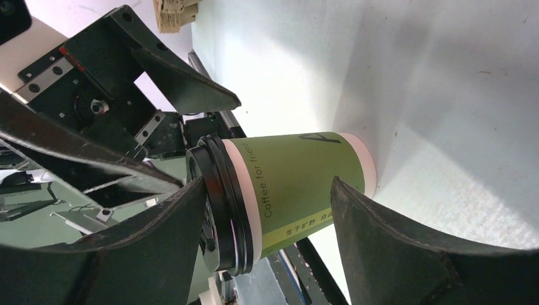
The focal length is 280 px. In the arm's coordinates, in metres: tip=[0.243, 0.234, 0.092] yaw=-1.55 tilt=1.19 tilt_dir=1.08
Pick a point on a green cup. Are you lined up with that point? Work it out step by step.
Green cup: at (268, 174)
Going straight down, the gripper lands at: (268, 183)
Error right in the image ≈ -0.002 m
Error up in the image ≈ 0.004 m
Image right, in the arm's axes = (cos(yaw), sin(yaw)) = (cos(-1.55), sin(-1.55)) = (0.021, -1.000)
Image up, in the arm's axes = (-sin(yaw), cos(yaw)) = (1.000, 0.021)
Move = error right × image right + error up × image up = -0.002 × (0.021, -1.000) + 0.004 × (1.000, 0.021) = (0.004, 0.002) m
Target = tip + move = (0.243, 0.234) + (0.004, 0.002) = (0.247, 0.236) m
Length of the move = √(0.004² + 0.002²) = 0.004 m
Lined up (within 0.02 m)? 0.004 < 0.02, so yes
